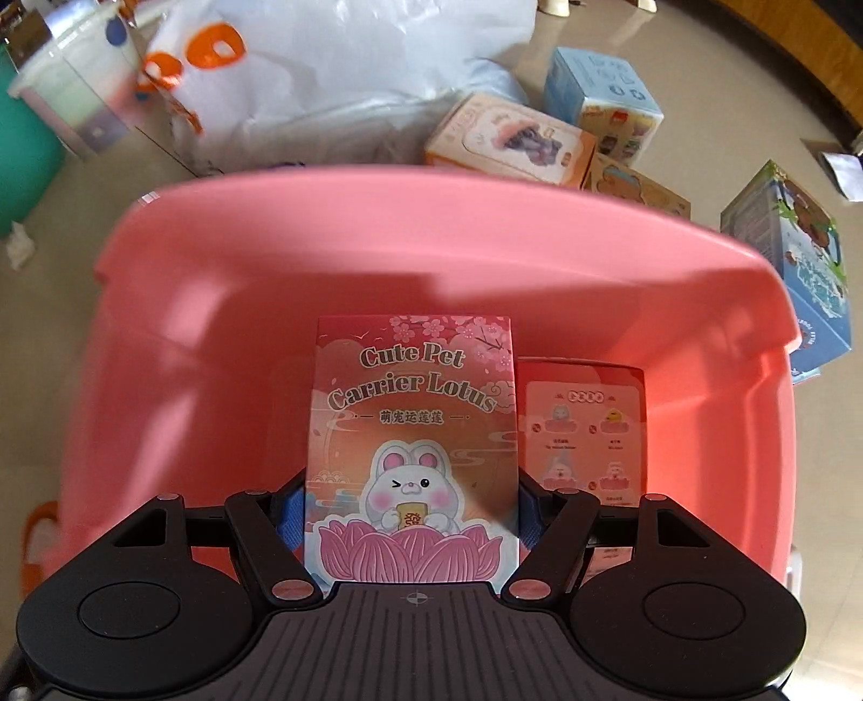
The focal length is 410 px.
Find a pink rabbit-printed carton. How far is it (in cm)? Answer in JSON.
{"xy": [411, 471], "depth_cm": 11.1}
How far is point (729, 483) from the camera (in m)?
0.125
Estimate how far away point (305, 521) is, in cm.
10.7
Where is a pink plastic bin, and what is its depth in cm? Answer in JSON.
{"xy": [220, 276], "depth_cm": 16.4}
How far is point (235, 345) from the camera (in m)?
0.205
